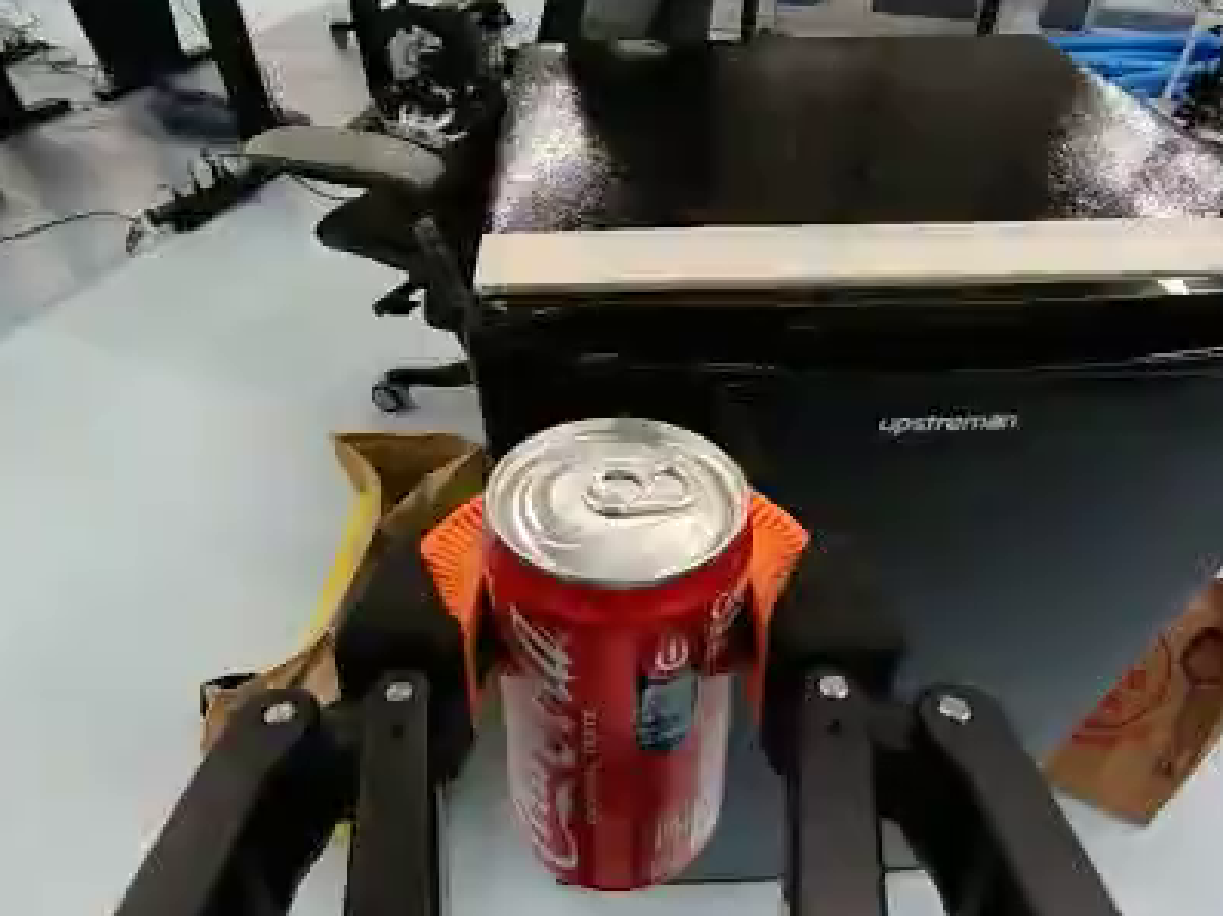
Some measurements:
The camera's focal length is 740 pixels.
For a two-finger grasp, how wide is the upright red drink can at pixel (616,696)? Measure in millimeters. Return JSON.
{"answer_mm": 45}

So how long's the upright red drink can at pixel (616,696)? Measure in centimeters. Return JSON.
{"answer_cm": 11.7}

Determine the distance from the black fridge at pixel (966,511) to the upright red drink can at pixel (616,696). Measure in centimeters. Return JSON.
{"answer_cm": 33.3}

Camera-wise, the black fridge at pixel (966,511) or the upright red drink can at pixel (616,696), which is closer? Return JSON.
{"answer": "upright red drink can"}

